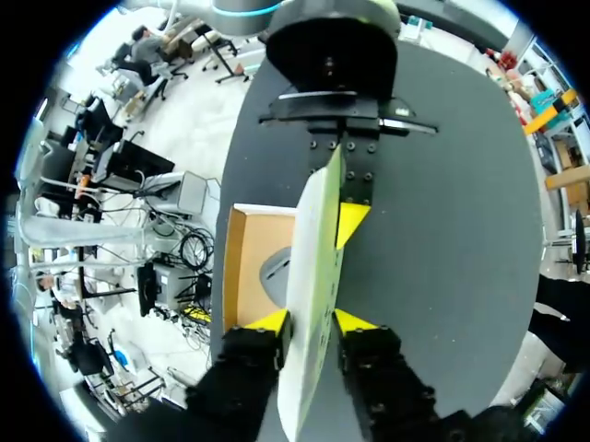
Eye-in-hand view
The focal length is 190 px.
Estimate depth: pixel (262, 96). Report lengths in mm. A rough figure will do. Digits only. 297
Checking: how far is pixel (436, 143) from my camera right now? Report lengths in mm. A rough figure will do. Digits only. 243
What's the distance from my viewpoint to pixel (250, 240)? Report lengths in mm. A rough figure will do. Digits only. 278
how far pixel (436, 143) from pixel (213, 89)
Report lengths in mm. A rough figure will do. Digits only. 1952
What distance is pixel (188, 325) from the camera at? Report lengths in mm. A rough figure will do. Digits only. 1117
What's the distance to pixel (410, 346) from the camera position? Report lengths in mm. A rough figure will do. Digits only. 233
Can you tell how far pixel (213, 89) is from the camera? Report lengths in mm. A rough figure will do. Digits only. 1272
